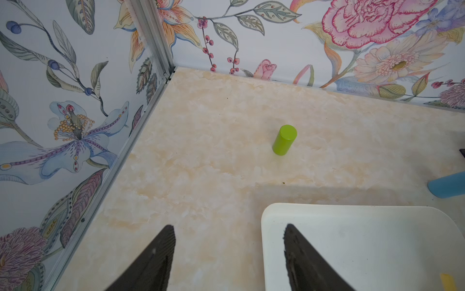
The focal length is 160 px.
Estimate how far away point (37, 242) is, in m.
0.246
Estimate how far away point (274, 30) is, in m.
0.349
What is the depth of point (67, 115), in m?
0.259
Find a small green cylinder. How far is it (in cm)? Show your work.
Position in the image: (284, 139)
Endpoints: (278, 155), (291, 125)
Apparent size = √((291 - 278)² + (155 - 125)²) = 33 px
Physical size ≈ 6.0 cm
Distance from the camera = focal length × physical size / apparent size = 160 × 6.0 / 33 = 29.1 cm
